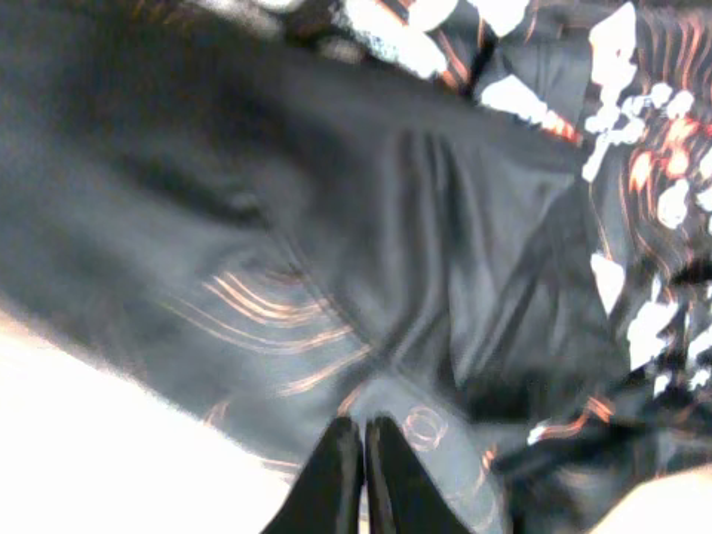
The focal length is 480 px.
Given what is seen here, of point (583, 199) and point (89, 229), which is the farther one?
point (583, 199)

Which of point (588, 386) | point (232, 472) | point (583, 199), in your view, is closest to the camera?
point (232, 472)

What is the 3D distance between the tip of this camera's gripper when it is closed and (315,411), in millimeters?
100

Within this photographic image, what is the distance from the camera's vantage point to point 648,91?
206 mm

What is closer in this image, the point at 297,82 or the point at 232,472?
the point at 297,82

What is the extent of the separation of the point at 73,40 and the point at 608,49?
19.5 cm

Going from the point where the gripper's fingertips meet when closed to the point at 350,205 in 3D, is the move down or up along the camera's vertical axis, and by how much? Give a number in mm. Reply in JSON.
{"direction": "up", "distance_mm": 57}

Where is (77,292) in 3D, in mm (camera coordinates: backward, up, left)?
(-151, -8, 87)

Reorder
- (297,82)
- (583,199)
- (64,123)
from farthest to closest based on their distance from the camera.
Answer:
1. (583,199)
2. (297,82)
3. (64,123)

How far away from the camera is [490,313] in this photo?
213 mm

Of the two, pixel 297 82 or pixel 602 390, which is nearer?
pixel 297 82

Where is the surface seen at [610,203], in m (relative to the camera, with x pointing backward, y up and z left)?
(-0.224, 0.030, -0.120)

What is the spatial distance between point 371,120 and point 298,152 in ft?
0.096

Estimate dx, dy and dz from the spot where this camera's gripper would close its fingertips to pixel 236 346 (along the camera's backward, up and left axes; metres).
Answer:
(-0.078, 0.006, 0.043)

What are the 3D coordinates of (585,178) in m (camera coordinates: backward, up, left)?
(-0.216, 0.040, -0.104)

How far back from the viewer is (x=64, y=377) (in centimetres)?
15.4

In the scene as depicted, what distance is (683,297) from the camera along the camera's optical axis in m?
0.243

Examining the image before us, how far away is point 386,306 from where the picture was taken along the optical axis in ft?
0.631

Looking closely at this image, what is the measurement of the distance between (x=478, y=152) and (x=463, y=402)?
0.110m

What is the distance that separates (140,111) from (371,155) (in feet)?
0.254

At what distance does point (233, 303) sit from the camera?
16.9 centimetres

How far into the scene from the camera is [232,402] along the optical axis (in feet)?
0.582

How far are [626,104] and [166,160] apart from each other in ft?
0.613

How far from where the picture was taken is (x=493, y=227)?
0.203m

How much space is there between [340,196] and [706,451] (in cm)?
28.3

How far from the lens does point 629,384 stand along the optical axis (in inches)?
10.00

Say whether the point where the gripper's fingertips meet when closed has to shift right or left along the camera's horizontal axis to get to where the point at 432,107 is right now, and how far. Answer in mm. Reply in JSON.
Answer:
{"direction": "right", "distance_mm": 28}
